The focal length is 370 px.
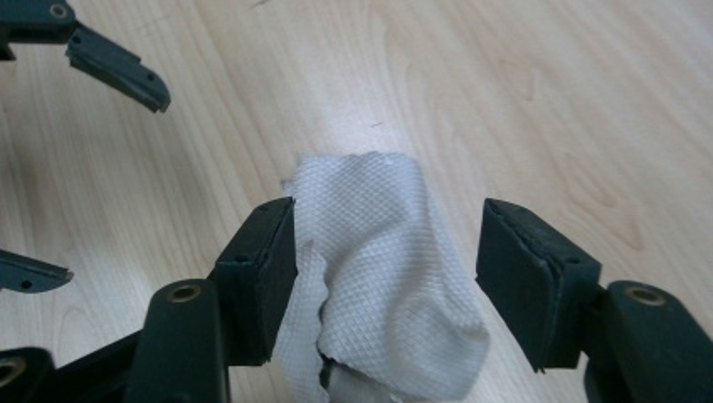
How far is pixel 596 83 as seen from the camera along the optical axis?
21.5cm

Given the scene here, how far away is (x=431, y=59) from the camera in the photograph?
8.94 inches

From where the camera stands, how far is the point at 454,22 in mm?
234

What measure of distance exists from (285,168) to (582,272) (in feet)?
0.558

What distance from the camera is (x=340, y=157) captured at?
0.660ft

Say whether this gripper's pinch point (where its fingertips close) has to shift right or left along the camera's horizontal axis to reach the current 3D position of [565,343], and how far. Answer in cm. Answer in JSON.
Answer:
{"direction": "right", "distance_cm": 3.2}

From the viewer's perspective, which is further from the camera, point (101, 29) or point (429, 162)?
point (101, 29)

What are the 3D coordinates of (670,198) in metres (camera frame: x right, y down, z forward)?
(0.166, -0.001, 0.192)

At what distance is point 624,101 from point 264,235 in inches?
8.98

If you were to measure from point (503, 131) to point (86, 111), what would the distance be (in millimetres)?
259

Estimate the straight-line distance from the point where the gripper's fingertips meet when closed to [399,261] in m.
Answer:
0.049

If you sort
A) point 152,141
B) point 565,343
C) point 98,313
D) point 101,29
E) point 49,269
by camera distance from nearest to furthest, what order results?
point 565,343 < point 49,269 < point 98,313 < point 152,141 < point 101,29

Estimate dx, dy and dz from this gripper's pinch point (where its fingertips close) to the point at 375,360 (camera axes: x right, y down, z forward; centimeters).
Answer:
(-0.1, 5.4, 2.7)

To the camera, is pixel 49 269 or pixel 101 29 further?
pixel 101 29

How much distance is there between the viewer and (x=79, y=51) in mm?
143

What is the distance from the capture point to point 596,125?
207 mm

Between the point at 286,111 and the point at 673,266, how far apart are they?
223 mm

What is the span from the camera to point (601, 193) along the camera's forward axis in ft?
0.640

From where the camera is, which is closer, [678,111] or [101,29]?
[678,111]

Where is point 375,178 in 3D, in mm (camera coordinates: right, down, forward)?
(10, -11, 182)

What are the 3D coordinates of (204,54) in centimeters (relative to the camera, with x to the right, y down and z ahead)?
(-10.0, -9.7, 24.0)

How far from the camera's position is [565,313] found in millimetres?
69

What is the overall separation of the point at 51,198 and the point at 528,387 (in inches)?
11.08

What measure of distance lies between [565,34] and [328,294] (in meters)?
0.215

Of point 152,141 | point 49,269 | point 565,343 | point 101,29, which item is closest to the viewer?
point 565,343

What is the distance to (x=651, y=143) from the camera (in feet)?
0.662

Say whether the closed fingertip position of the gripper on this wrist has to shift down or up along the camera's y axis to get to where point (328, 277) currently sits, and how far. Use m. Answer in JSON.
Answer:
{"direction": "down", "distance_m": 0.027}
